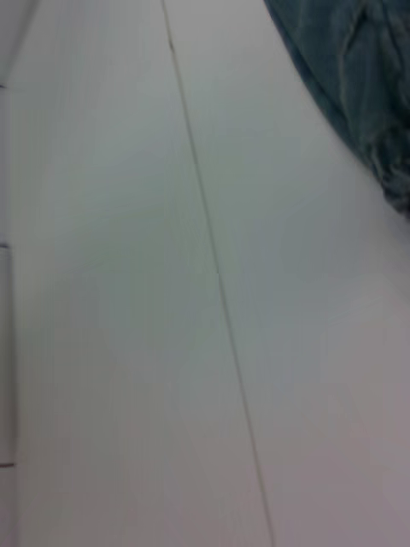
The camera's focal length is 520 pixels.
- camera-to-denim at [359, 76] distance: 12.8 inches
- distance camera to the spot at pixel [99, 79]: 28.6 inches
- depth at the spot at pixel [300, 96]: 15.1 inches
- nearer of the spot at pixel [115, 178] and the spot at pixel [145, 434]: The spot at pixel [145, 434]
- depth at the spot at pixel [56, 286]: 31.1 inches
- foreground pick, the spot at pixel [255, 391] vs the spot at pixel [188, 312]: The spot at pixel [255, 391]
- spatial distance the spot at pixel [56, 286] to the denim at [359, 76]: 23.0 inches
